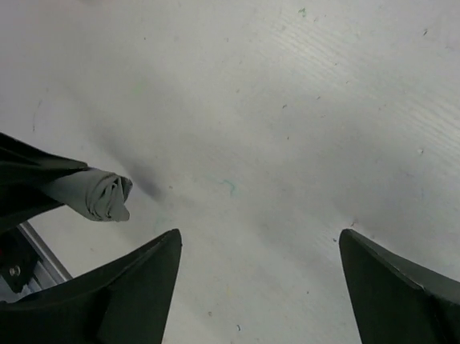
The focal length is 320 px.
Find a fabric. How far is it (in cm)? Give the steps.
Location: (97, 193)
Opposite edges: (44, 184), (125, 200)
Span in pixels = sqrt((125 - 44)^2 + (200 - 184)^2) = 83 px
Physical span ≈ 6.0 cm
Distance = focal length * physical span / span in pixels = 320 * 6.0 / 83 = 23.1 cm
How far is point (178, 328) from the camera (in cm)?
30.8
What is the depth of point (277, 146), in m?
0.244
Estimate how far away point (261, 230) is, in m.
0.256
